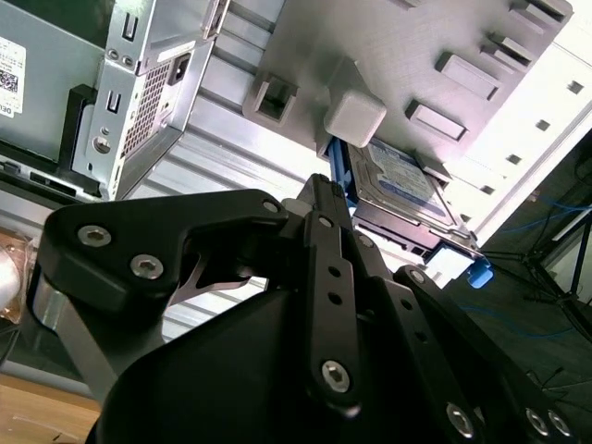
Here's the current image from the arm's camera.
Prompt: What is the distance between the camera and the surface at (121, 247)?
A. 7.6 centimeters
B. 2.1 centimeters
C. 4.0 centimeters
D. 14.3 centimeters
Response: A

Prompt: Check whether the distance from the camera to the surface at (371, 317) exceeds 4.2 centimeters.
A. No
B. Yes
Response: B

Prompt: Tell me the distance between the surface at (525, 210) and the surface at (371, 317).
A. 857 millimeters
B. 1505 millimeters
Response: B

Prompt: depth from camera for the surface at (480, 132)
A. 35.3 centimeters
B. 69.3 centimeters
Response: A

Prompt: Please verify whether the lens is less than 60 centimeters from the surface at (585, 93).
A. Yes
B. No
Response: A

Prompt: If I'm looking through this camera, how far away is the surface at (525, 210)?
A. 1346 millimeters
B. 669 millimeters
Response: A

